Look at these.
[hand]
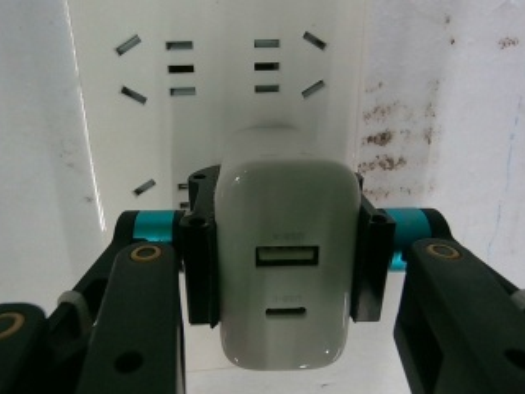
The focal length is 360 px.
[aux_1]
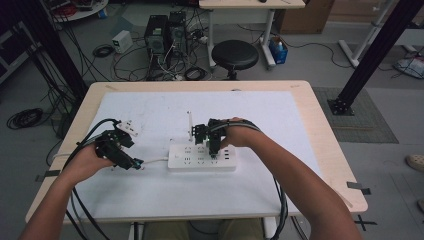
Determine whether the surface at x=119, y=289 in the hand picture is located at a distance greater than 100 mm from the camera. No.
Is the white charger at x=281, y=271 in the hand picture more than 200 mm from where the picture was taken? No.
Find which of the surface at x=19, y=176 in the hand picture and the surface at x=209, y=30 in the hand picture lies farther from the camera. The surface at x=19, y=176 in the hand picture.
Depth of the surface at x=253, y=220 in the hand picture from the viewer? 78 mm.
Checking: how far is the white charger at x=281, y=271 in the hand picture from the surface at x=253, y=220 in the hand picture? 14 mm.
